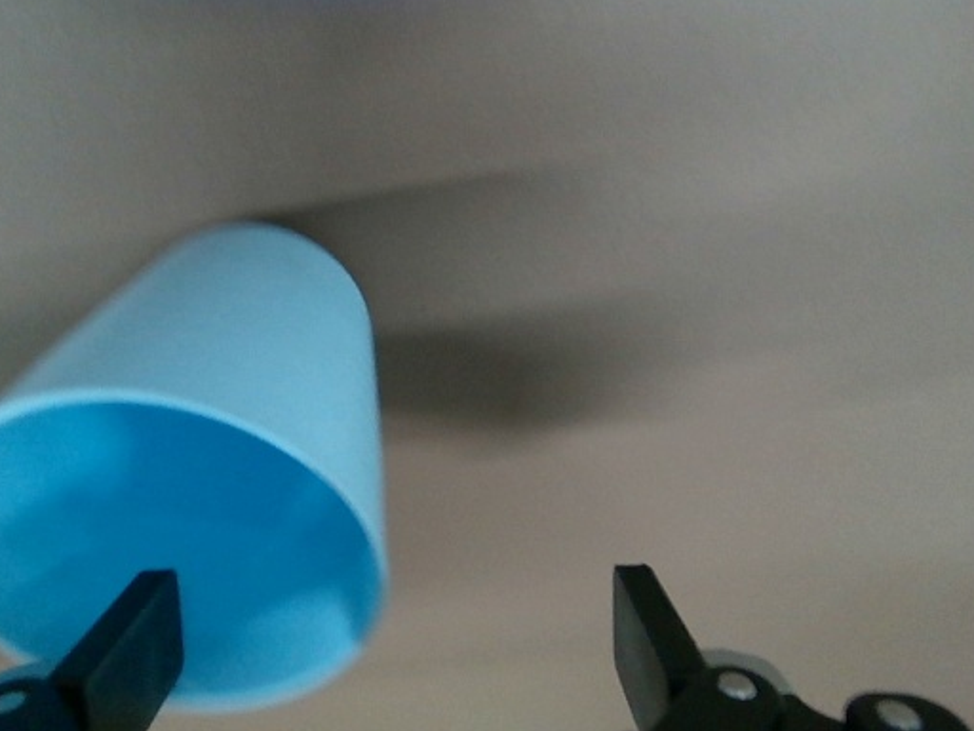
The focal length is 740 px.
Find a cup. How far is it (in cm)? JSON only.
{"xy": [191, 436], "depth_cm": 18.5}
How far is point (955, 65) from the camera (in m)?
0.161
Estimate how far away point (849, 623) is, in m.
0.256
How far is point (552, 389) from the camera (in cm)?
20.5
